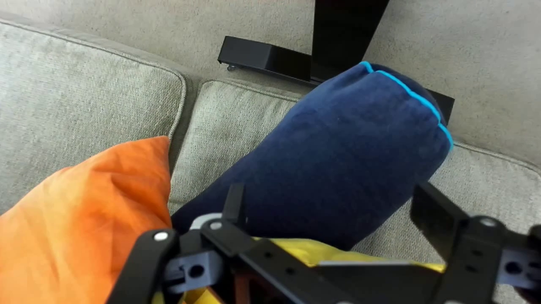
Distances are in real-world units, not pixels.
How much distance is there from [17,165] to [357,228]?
544 mm

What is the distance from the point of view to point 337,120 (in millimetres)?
324

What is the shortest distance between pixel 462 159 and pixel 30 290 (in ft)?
1.698

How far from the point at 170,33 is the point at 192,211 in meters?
0.851

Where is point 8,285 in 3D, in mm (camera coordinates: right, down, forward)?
(-192, 95, 225)

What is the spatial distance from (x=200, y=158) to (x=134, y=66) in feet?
0.638

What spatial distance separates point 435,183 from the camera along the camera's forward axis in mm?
445

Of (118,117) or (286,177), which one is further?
(118,117)

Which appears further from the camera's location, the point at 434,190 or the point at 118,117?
the point at 118,117

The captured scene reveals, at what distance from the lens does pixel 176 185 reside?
511 mm

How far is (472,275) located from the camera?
0.081 metres

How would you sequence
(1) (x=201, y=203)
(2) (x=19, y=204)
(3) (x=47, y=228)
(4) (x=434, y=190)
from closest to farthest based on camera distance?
(4) (x=434, y=190) < (3) (x=47, y=228) < (2) (x=19, y=204) < (1) (x=201, y=203)

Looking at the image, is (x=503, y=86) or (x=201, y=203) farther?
(x=503, y=86)

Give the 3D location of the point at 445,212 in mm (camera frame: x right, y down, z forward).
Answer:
(72, 24, 129)

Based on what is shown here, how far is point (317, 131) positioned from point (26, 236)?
26.9cm

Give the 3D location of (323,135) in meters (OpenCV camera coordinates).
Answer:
(0.054, -0.020, 0.326)

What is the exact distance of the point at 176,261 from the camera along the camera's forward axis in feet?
0.351

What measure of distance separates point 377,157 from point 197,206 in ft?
0.687

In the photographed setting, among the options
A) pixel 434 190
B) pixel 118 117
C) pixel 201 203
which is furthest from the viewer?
pixel 118 117

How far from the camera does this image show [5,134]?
51.5 cm

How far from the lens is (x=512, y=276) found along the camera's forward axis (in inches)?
4.48

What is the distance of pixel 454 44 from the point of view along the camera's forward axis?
2.995 feet

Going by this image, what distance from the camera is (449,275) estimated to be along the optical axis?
3.12 inches
